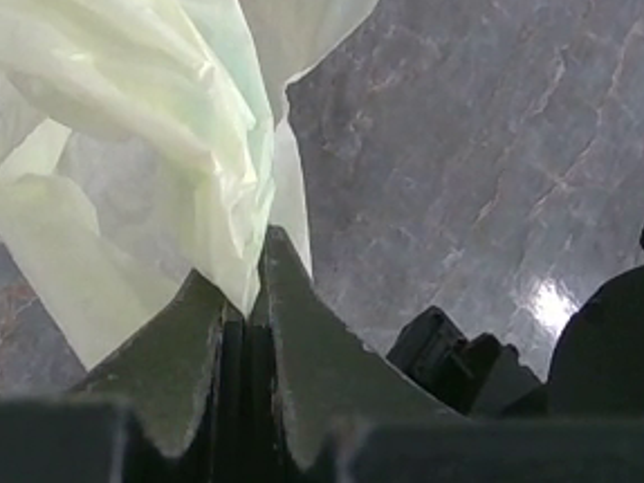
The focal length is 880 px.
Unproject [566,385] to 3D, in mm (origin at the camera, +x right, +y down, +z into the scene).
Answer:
(46, 27, 175)

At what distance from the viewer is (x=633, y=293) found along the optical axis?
16.6 cm

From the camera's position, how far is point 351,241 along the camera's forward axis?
409mm

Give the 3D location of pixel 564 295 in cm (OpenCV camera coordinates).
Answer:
(12.7, 2.7, 48.2)

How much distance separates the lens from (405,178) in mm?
423

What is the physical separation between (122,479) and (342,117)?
0.372 m

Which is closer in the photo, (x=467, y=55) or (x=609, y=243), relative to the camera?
(x=467, y=55)

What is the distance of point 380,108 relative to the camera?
415mm

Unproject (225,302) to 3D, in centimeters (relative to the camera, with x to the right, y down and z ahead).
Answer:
(-1.2, 0.7, 11.3)

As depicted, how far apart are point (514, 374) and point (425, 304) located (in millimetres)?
135

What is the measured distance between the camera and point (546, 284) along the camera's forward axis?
474mm

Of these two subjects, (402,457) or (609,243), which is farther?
(609,243)

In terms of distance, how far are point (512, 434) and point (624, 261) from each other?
49.7cm

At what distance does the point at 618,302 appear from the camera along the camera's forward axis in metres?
0.168

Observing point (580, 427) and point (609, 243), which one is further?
point (609, 243)

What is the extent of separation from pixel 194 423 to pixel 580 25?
0.456 m

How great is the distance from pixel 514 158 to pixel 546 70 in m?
0.053

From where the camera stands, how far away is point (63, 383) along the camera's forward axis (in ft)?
1.121

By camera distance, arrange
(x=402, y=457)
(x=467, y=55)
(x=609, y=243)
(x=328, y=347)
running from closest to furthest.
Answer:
(x=402, y=457) → (x=328, y=347) → (x=467, y=55) → (x=609, y=243)

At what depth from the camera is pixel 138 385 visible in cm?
8.6

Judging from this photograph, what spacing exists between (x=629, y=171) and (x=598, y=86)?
0.053 meters

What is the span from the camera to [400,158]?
42.2 centimetres

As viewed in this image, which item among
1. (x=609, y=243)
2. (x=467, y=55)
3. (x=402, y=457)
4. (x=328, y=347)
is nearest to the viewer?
(x=402, y=457)
